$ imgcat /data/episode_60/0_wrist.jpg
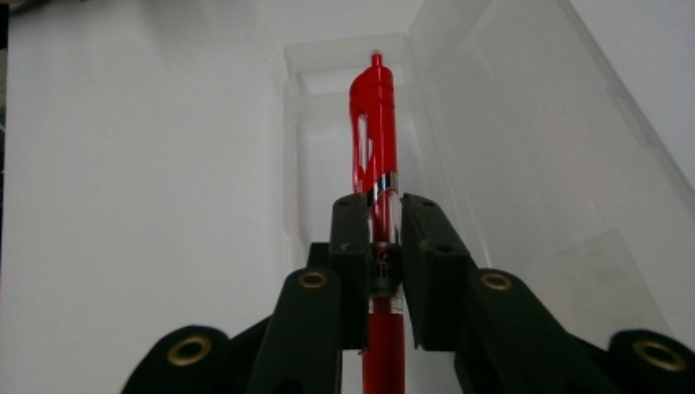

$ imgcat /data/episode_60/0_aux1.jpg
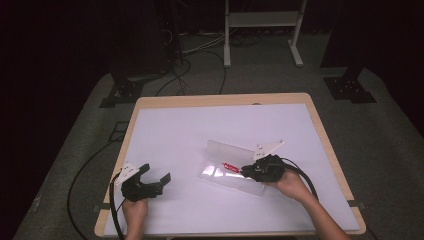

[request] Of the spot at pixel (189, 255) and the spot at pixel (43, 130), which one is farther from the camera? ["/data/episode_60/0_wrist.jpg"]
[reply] The spot at pixel (43, 130)
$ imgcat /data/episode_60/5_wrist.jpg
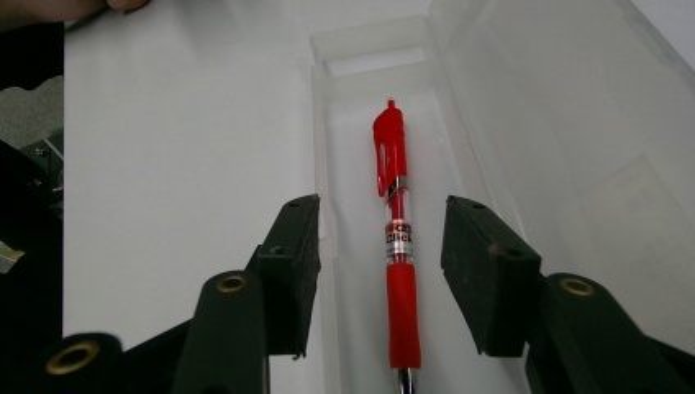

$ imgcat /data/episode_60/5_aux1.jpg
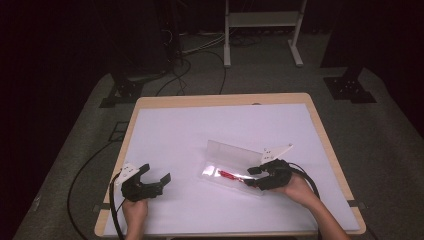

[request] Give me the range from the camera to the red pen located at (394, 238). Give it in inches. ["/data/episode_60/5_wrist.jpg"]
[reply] About 5.9 inches
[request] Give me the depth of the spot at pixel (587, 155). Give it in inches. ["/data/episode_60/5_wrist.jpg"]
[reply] About 6.7 inches
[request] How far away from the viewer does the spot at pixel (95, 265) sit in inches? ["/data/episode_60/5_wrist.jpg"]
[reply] About 7.0 inches
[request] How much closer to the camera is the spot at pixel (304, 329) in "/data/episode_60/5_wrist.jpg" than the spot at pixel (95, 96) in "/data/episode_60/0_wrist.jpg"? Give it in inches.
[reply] 5.8 inches
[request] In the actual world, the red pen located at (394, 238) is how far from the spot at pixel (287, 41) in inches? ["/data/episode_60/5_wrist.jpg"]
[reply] About 6.8 inches
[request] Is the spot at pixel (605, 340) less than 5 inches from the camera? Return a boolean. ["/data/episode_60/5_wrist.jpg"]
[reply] True
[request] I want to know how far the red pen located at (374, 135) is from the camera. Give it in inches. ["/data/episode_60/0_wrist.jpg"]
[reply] About 3.9 inches
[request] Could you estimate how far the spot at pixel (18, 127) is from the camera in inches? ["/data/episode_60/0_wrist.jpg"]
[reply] About 8.5 inches
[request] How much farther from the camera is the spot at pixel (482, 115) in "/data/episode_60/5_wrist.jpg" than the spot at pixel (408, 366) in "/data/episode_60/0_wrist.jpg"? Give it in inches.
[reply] 2.0 inches
